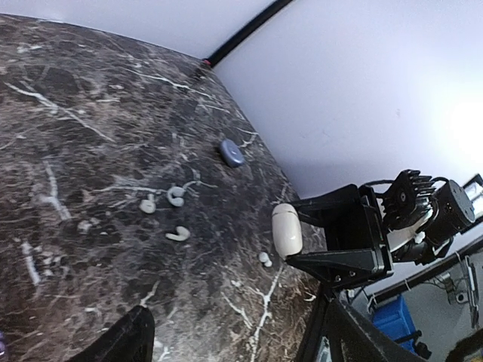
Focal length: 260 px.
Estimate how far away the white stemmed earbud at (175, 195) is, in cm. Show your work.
Real size ≈ 2.8 cm
Edge pixels: (174, 206), (176, 186)
Apparent size = √((176 − 174)² + (206 − 186)²) = 20 px
Depth = focal length × real size ÷ apparent size = 260 × 2.8 ÷ 20 = 36.4 cm
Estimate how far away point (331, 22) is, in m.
0.664
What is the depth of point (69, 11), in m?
0.346
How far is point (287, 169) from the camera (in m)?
0.820
